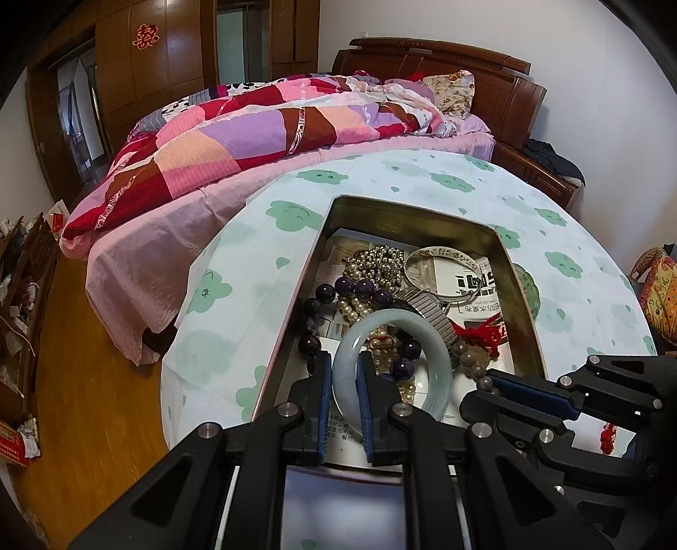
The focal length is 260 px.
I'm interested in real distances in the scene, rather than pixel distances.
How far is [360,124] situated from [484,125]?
94.7 cm

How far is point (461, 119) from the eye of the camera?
1.141m

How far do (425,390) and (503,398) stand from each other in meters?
0.058

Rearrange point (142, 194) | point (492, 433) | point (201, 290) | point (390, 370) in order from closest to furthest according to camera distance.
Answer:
1. point (492, 433)
2. point (390, 370)
3. point (201, 290)
4. point (142, 194)

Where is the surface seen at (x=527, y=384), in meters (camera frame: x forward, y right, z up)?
(0.097, 0.091, -0.045)

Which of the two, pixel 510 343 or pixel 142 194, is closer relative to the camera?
pixel 510 343

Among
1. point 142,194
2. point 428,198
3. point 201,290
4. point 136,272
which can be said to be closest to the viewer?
point 201,290

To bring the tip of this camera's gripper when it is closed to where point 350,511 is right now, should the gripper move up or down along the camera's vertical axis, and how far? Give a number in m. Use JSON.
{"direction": "down", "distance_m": 0.078}

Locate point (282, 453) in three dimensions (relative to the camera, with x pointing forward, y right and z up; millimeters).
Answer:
(64, -17, -47)

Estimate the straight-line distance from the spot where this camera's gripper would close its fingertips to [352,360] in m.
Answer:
0.007

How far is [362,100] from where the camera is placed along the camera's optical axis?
94.3cm

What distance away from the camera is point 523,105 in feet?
3.076

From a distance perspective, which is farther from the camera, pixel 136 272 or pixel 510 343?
pixel 136 272

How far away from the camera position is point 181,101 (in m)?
1.164

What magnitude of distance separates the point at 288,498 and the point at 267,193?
29.2 centimetres

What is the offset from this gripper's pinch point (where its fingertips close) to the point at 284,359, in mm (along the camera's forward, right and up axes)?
(9, -31, -3)

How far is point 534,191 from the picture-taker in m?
0.361

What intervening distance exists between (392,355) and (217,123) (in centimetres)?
83.5

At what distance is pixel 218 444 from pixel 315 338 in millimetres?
99

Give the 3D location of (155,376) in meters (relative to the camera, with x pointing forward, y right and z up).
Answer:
(0.730, -0.671, -0.306)

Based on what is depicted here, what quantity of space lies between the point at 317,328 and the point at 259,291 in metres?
0.059

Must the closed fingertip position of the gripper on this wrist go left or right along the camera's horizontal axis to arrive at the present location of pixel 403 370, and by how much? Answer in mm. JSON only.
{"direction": "right", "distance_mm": 35}

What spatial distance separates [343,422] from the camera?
13.0cm

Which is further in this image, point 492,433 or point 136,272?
point 136,272

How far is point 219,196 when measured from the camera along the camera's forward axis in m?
0.607

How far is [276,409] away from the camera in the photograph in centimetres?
8.0

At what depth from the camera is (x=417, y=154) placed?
15.43 inches
